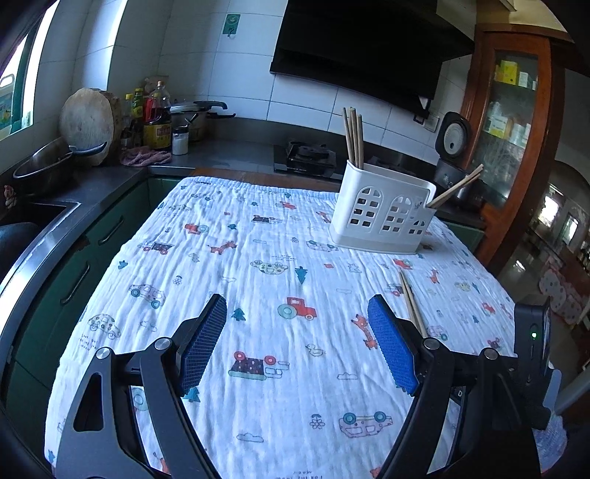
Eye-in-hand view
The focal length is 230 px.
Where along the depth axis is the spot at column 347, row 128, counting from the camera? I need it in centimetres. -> That's 34.0 cm.
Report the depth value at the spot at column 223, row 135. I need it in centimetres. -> I'd estimate 105.2 cm.
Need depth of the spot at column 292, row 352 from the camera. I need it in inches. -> Looks like 8.5 in.
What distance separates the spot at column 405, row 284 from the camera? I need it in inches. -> The spot at column 405, row 284 sits about 13.1 in away.
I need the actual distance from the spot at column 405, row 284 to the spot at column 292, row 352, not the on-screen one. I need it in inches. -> Just about 8.6 in.
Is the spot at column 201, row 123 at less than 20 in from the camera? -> No
